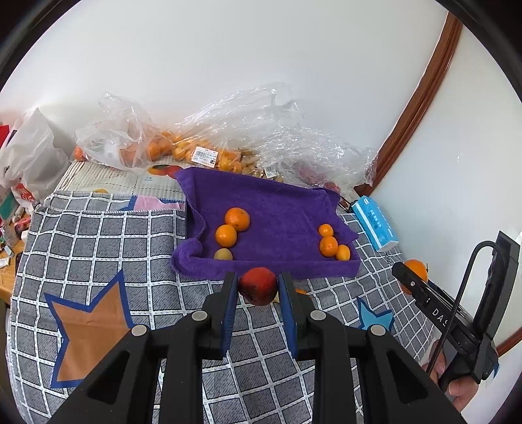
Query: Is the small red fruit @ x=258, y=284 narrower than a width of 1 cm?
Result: no
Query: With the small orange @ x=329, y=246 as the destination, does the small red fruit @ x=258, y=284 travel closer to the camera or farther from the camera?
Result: farther
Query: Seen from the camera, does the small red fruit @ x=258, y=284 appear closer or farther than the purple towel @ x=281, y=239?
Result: closer
